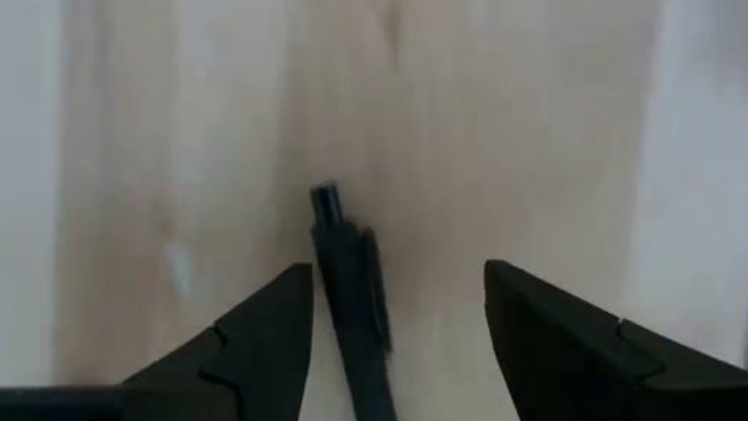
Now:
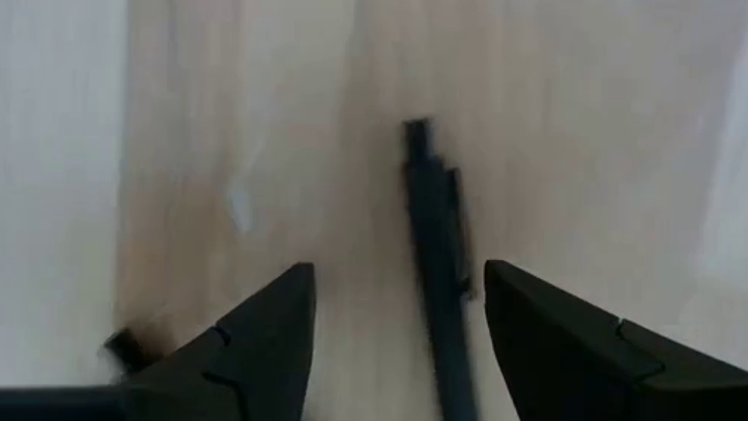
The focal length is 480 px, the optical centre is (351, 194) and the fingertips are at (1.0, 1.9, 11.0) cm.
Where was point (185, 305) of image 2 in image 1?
[126, 365]
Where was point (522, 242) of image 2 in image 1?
[437, 307]
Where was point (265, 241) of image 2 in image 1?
[203, 304]
